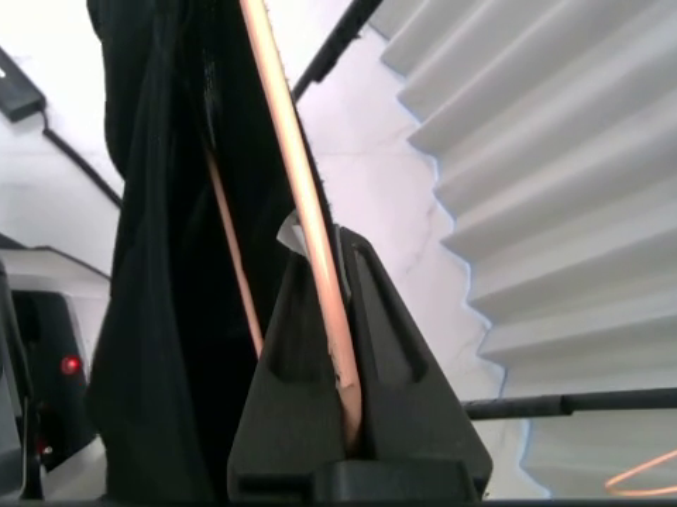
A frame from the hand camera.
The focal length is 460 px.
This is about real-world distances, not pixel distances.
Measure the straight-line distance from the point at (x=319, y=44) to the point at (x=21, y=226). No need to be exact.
117 cm
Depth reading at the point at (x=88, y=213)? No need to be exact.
106 cm
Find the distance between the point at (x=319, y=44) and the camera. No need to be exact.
166 cm
